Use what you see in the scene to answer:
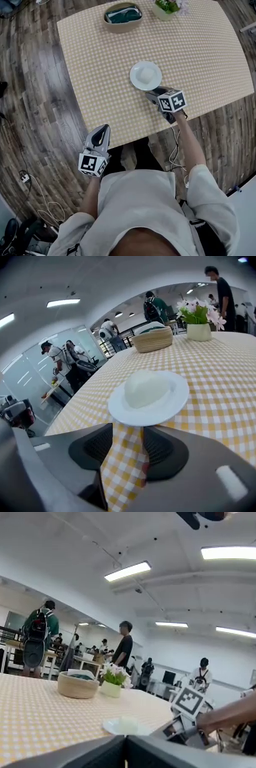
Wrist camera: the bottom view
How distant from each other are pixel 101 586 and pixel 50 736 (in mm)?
4484

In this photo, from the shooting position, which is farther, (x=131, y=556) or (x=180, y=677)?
(x=180, y=677)

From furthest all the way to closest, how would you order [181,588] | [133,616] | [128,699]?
1. [133,616]
2. [181,588]
3. [128,699]

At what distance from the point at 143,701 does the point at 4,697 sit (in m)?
0.81

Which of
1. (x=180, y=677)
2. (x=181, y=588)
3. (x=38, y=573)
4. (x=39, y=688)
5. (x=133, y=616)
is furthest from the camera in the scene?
(x=133, y=616)

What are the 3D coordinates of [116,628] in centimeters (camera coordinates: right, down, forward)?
(-43.8, -41.6, 484.6)

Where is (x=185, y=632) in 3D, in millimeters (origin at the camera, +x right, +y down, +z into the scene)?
(2385, -377, 5137)

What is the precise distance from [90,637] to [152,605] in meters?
3.13

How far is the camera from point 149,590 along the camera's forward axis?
3985 mm

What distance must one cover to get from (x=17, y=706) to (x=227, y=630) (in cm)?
429.9

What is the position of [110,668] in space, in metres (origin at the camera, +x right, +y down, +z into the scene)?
(-0.104, 0.166, 0.729)

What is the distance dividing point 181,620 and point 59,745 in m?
5.27

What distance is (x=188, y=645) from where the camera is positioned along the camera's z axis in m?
5.01

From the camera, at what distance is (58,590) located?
10.471 ft

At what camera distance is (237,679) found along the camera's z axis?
3.63 m

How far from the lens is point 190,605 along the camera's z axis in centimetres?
393.1

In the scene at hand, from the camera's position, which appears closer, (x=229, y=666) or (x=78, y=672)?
(x=78, y=672)

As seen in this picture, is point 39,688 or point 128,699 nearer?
point 39,688

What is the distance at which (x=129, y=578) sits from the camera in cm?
384.2

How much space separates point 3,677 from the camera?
1.297 feet

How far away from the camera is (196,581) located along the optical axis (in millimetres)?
2842

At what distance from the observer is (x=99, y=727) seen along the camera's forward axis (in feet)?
1.01

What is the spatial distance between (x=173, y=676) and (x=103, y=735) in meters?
4.41
